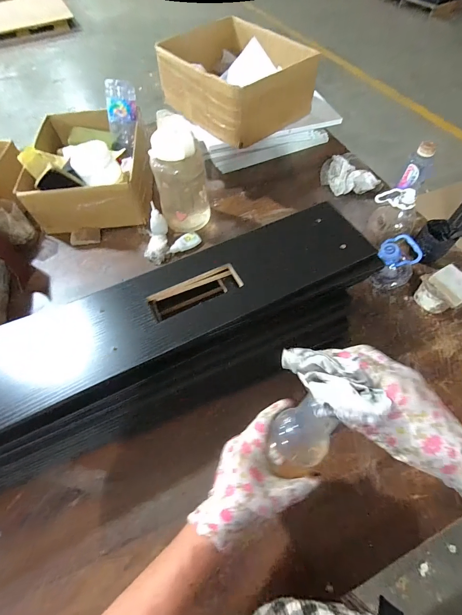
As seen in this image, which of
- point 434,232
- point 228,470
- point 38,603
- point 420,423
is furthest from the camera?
point 434,232

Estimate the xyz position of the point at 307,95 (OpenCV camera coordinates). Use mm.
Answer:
(175, -489, 681)

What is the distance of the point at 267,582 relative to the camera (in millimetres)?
395

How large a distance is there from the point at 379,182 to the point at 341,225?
0.396m

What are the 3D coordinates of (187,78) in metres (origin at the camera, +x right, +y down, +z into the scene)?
(-0.093, -0.494, 0.638)

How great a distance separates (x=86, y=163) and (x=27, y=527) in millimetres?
652

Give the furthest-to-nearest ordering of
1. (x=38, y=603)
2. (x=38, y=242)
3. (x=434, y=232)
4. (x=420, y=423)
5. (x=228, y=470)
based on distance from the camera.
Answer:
1. (x=38, y=242)
2. (x=434, y=232)
3. (x=38, y=603)
4. (x=228, y=470)
5. (x=420, y=423)

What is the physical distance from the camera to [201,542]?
0.294 m

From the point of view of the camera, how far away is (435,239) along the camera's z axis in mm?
617

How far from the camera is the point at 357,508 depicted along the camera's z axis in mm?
441

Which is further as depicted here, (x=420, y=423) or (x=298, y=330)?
(x=298, y=330)

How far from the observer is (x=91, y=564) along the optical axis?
16.09 inches

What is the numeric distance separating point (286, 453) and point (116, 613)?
0.212 meters

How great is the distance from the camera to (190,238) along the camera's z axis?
68.5 centimetres

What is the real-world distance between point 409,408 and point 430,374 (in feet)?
1.229

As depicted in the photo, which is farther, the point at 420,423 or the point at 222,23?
the point at 222,23

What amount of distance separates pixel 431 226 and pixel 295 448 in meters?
0.584

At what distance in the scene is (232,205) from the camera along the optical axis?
764 mm

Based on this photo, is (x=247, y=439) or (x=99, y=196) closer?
(x=247, y=439)

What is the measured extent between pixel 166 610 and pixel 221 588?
163 mm

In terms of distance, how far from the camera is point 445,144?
68.41 inches

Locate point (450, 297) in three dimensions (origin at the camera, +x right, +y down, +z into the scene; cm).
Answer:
(40.3, -1.8, 54.4)

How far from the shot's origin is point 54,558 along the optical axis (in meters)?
0.413
